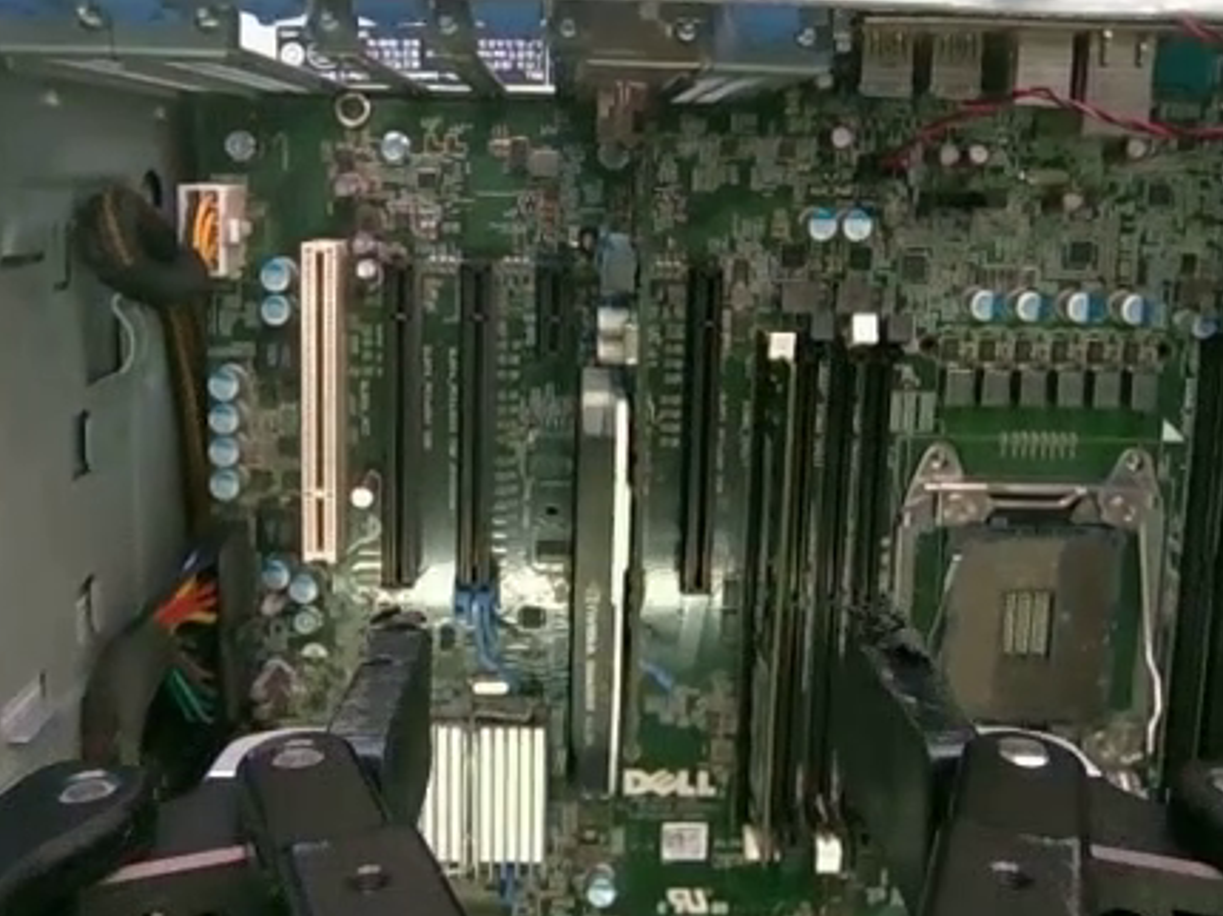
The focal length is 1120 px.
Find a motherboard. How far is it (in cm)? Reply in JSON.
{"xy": [550, 374], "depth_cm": 30.8}
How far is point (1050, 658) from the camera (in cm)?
31.8
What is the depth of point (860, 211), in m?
0.296
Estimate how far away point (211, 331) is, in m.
0.305
